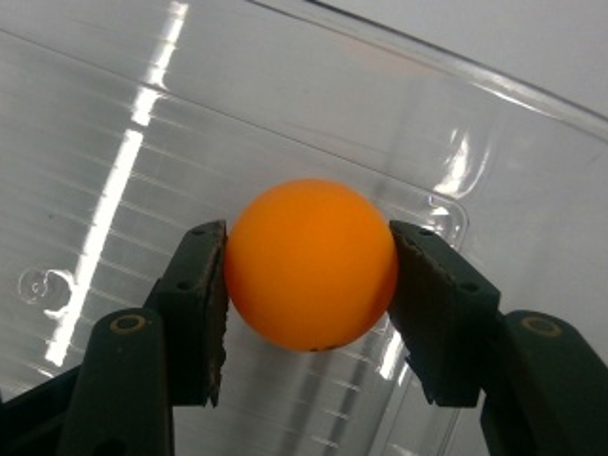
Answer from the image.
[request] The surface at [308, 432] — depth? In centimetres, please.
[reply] Approx. 15 cm.
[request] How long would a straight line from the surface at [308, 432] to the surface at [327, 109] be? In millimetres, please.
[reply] Approx. 114 mm.
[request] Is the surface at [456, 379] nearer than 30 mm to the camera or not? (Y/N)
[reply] N.
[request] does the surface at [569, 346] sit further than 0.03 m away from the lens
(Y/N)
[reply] Y.
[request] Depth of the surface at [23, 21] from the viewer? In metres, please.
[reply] Approx. 0.14 m.
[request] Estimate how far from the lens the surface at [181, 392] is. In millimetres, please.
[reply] Approx. 72 mm.
